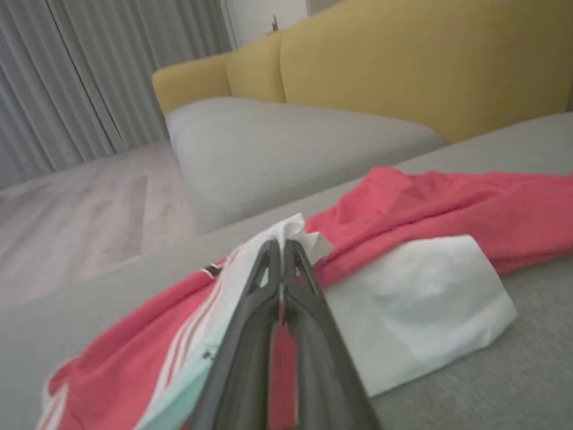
In camera coordinates, the spot at pixel (137,179) has a depth of 2.06 m.
In camera coordinates, the spot at pixel (379,67) has a depth of 0.83 m.
In camera coordinates, the spot at pixel (366,128) has a depth of 0.69 m.
In camera coordinates, the spot at pixel (48,65) has a depth of 2.69 m.
In camera coordinates, the spot at pixel (478,119) has a depth of 0.63 m.
